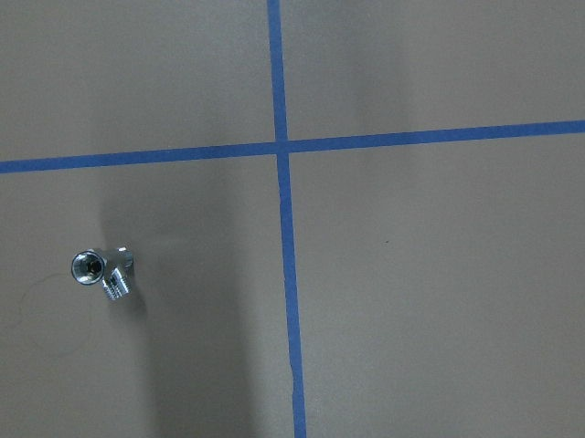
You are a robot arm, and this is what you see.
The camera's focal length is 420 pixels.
est. distance the surface at [37, 140] to the surface at [41, 270] (centimetres) = 11.0
depth reading for the surface at [260, 383] (centimetres) = 35.6
the surface at [507, 420] depth from viewpoint (centimetres) = 35.4
camera depth of the surface at [409, 192] (centimetres) = 35.1
the surface at [41, 270] depth value (centimetres) = 35.7
estimated depth of the surface at [37, 140] (centimetres) = 35.4
the surface at [254, 51] depth value (centimetres) = 35.0
